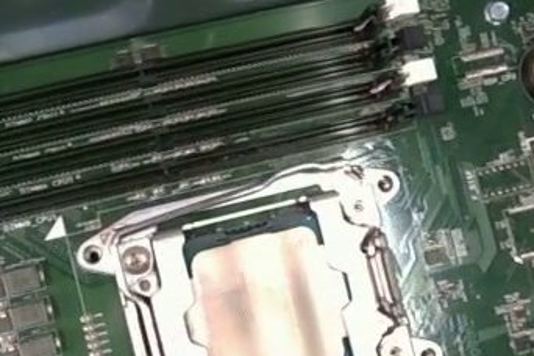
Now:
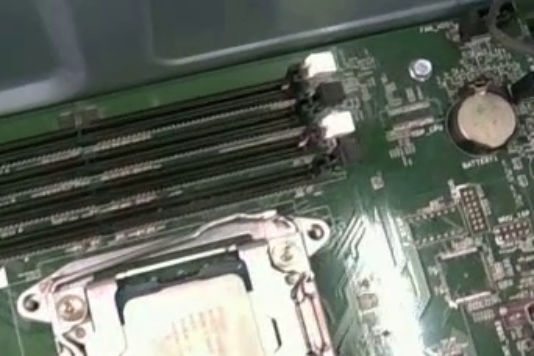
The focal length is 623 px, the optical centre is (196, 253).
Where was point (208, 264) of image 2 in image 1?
[277, 215]
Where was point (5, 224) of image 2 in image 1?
[62, 170]
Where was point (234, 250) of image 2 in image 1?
[305, 201]
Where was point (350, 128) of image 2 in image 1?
[432, 76]
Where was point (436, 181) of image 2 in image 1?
[506, 133]
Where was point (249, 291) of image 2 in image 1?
[319, 244]
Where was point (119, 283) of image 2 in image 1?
[186, 234]
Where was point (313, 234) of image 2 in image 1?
[382, 186]
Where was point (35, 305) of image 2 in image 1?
[95, 256]
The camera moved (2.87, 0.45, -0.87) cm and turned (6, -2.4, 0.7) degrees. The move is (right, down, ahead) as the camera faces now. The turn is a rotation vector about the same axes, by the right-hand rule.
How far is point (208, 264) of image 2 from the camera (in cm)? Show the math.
Match in image 1: (277, 215)
Lens distortion: small
Without the rotation = (277, 215) rotated by (-6, 2.4, -0.7) degrees = (304, 279)
Disparity in x = 304 − 208 = 96 px
Pixels from centre = 304 − 196 = 108 px
Depth = (focal length × move right − pixels from centre × move ahead) / disparity = (623 × 2.87 − 108 × (-0.87)) / 96 = (1788.01 − (-93.96)) / 96 = 1881.97 / 96 = 19.6 cm
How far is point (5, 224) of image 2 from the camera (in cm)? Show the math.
Match in image 1: (62, 170)
Lens distortion: small
Without the rotation = (62, 170) rotated by (-6, 2.4, -0.7) degrees = (89, 238)
Disparity in x = 89 − 5 = 84 px
Pixels from centre = 89 − 196 = -107 px
Depth = (focal length × move right − pixels from centre × move ahead) / disparity = (623 × 2.87 − (-107) × (-0.87)) / 84 = (1788.01 − 93.09) / 84 = 1694.92 / 84 = 20.2 cm
